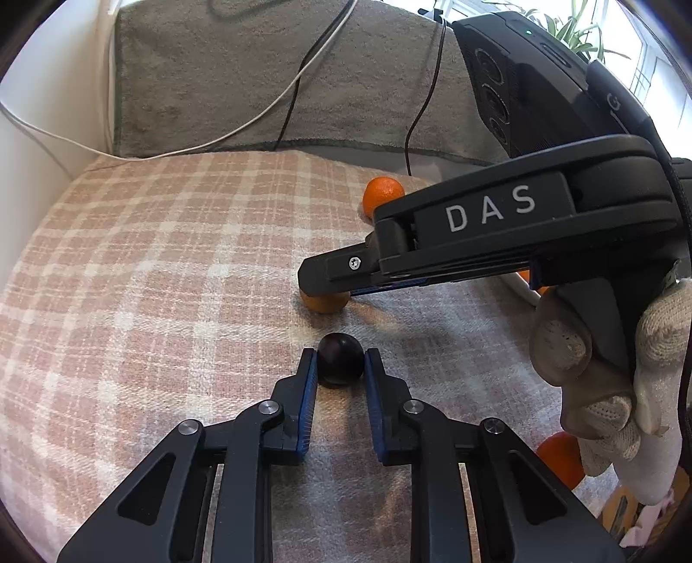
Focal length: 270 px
Not the pixel distance, the real one: how far is the point at (384, 398) from the plaid cloth near (173, 268), in meters?
Answer:
~0.134 meters.
Which of these is closer to the viewer: the dark round fruit near (341, 360) or the plaid cloth near (173, 268)?
Answer:
The dark round fruit.
what depth is the point at (242, 205) at
I need it in meters.
Answer:
~0.183 meters.
